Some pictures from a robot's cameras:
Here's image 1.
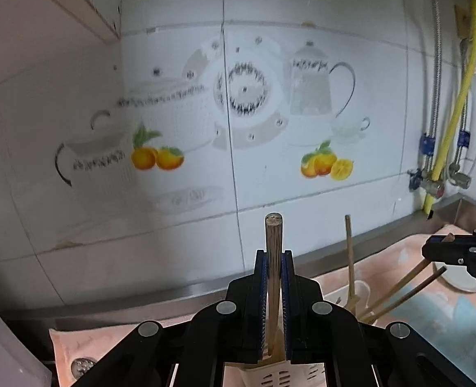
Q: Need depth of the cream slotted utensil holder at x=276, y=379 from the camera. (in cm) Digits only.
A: 23.4
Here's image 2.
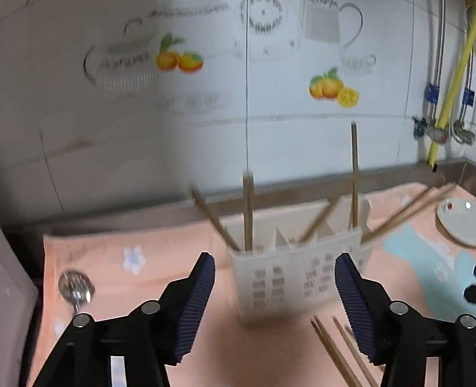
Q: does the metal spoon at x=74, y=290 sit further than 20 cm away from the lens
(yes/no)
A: Yes.
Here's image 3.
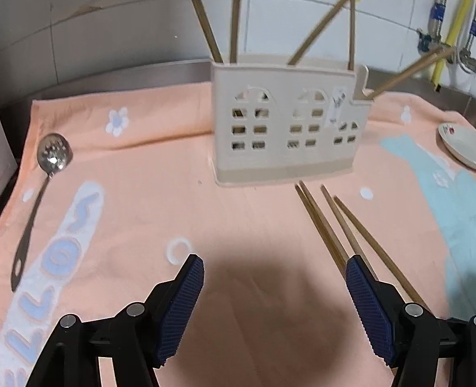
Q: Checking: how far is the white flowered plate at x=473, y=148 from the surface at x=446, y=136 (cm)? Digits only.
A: 8.4
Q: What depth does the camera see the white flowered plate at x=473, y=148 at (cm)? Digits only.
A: 39.1
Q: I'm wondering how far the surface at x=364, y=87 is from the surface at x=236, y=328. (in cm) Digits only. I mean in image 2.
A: 43.4
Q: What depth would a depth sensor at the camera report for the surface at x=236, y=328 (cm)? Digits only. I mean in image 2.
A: 30.7
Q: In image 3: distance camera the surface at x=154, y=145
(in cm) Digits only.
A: 36.8
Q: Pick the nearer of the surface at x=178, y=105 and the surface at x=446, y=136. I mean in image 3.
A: surface at x=178, y=105
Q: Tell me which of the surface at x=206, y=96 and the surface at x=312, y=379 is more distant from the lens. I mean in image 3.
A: surface at x=206, y=96
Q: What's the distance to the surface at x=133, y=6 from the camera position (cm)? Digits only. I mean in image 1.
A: 21.5
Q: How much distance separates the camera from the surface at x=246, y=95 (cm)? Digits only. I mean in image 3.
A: 22.9
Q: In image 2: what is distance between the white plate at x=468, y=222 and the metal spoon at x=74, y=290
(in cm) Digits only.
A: 82.8
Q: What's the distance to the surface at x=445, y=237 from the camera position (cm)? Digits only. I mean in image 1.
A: 15.4
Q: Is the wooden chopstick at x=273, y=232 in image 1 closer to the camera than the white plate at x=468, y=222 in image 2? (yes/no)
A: Yes.
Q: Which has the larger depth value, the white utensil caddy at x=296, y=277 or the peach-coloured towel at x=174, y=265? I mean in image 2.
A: peach-coloured towel
